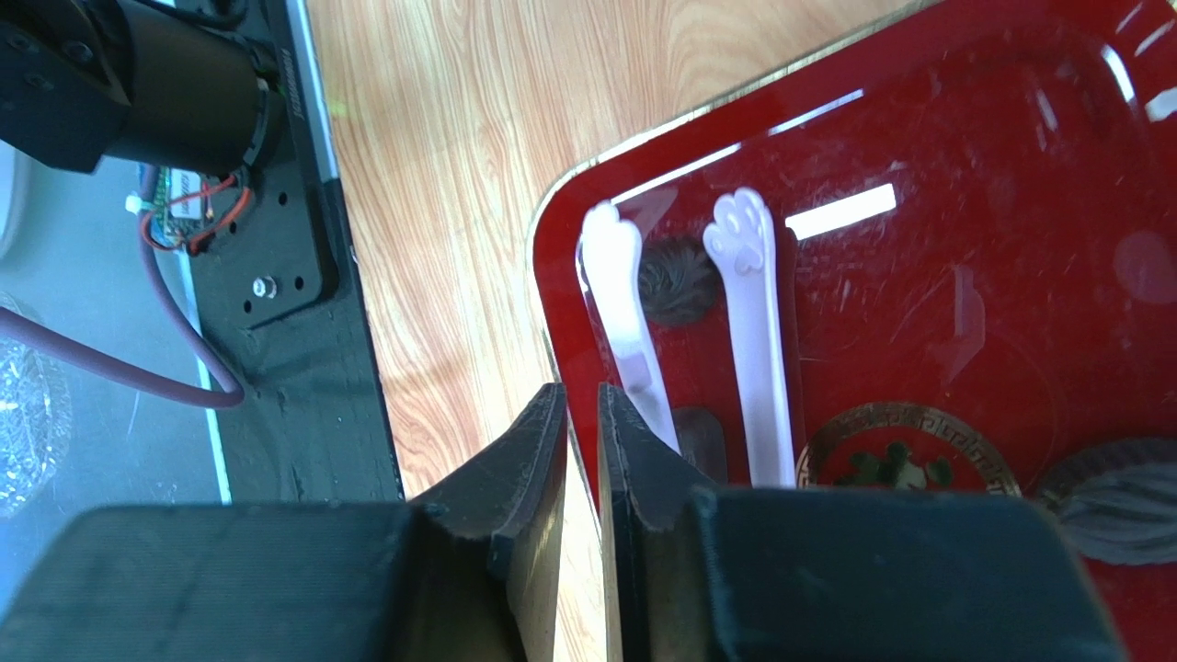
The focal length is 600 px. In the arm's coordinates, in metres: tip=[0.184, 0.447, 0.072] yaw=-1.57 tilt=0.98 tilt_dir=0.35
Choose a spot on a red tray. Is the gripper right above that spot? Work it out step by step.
Red tray: pixel (978, 309)
Going straight down, the gripper lands at: (650, 382)
Error right in the picture ≈ 0.091 m
Error up in the picture ≈ 0.021 m
Picture right, in the arm's axes = (cos(yaw), sin(yaw)) = (cos(-1.57), sin(-1.57)) = (0.001, -1.000)
Picture up, in the arm's axes = (-sin(yaw), cos(yaw)) = (1.000, 0.001)
Move = error right * picture right + error up * picture up = 0.091 * (0.001, -1.000) + 0.021 * (1.000, 0.001) = (0.021, -0.091) m
Target = tip + move = (0.184, 0.447) + (0.021, -0.091) = (0.205, 0.356) m
Length of the move = sqrt(0.021^2 + (-0.091)^2) = 0.093 m
Lined up (within 0.02 m)? 0.093 >= 0.02, so no
